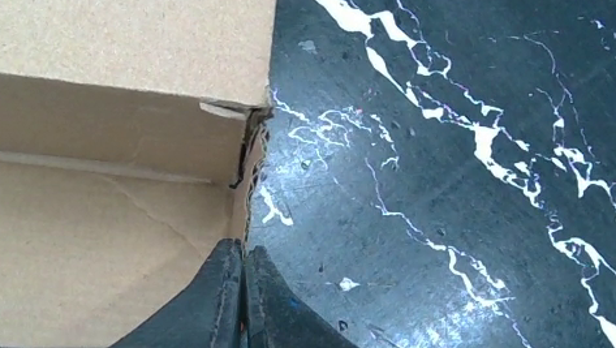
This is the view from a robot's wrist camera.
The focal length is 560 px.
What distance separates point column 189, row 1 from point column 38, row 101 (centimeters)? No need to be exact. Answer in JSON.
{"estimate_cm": 4}
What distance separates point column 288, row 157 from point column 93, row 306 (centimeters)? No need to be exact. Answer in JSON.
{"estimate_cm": 8}
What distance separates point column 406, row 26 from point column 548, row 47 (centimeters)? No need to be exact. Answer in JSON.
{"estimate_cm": 6}
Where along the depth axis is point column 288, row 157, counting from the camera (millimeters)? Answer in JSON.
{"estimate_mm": 196}
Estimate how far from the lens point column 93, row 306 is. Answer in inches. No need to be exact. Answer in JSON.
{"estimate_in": 6}
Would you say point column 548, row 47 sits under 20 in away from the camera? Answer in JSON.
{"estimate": true}
